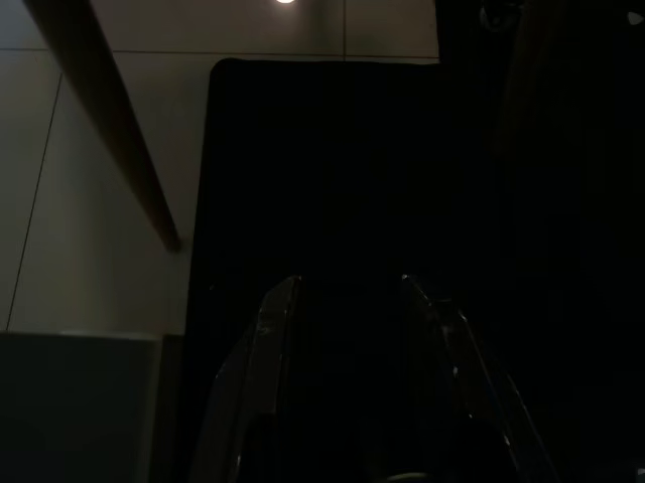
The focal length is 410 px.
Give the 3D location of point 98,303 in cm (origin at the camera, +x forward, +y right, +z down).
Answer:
(68.0, -38.7, 10.8)

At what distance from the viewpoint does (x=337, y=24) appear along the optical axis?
2.783 ft

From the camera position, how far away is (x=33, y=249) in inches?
27.80

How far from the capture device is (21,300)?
2.223ft

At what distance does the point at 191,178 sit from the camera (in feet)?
2.46

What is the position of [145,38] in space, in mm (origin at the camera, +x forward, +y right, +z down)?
(840, -379, -426)

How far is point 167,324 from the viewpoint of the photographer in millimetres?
673

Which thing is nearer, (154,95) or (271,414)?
(271,414)

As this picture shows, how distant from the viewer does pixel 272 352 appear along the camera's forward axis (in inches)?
2.95

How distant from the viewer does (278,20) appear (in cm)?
84.6

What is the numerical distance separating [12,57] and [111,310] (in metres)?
0.59

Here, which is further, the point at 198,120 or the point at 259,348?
the point at 198,120

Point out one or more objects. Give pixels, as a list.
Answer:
- black floor mat [333,171]

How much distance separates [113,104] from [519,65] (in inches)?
20.94

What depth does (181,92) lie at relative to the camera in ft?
2.64

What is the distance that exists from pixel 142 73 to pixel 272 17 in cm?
29.5

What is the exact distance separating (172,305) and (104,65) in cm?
43.3

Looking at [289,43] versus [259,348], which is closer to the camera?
[259,348]
